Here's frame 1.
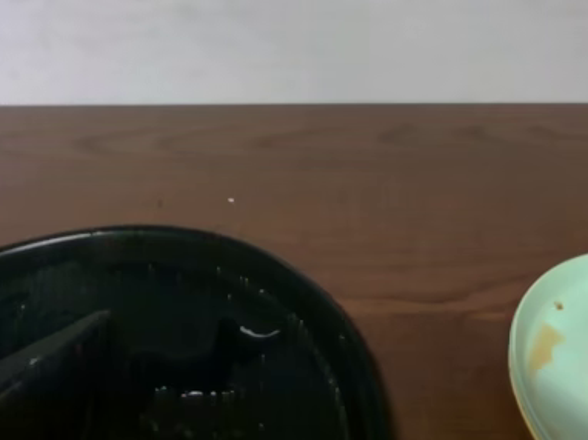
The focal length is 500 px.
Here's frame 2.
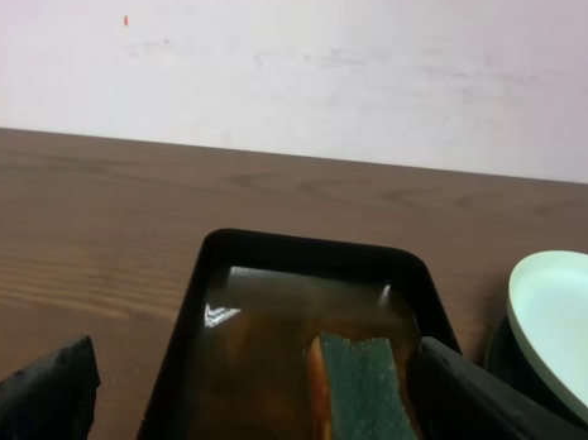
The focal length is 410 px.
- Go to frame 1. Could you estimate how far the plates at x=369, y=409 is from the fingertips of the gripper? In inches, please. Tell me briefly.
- The gap between the jaw tips and the plates at x=369, y=409 is about 7 inches.
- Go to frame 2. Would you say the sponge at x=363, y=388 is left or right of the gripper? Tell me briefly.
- Relative to my fingers, the sponge at x=363, y=388 is on my right.
